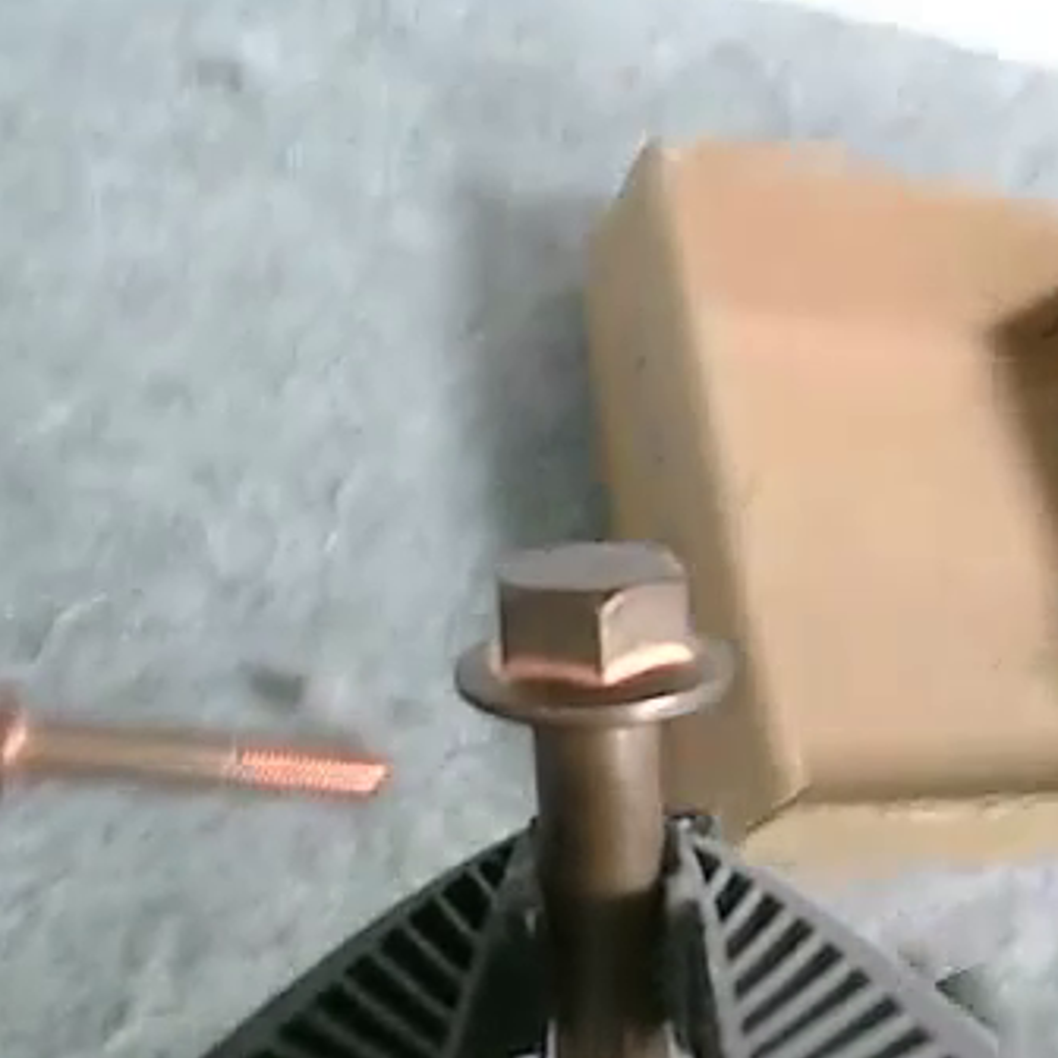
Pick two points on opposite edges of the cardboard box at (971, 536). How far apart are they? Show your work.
True span ≈ 16.5 cm
Edges: (900, 179), (1034, 852)
Span in pixels = sqrt((1034 - 900)^2 + (852 - 179)^2) = 686 px
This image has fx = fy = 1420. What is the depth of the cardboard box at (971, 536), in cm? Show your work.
Depth = focal length * true span / span in pixels = 1420 * 16.5 / 686 = 34.2 cm
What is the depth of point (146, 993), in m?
0.243
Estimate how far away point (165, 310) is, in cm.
30.5
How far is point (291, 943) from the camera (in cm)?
25.6
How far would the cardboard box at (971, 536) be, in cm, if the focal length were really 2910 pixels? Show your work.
Depth = focal length * true span / span in pixels = 2910 * 16.5 / 686 = 70.0 cm
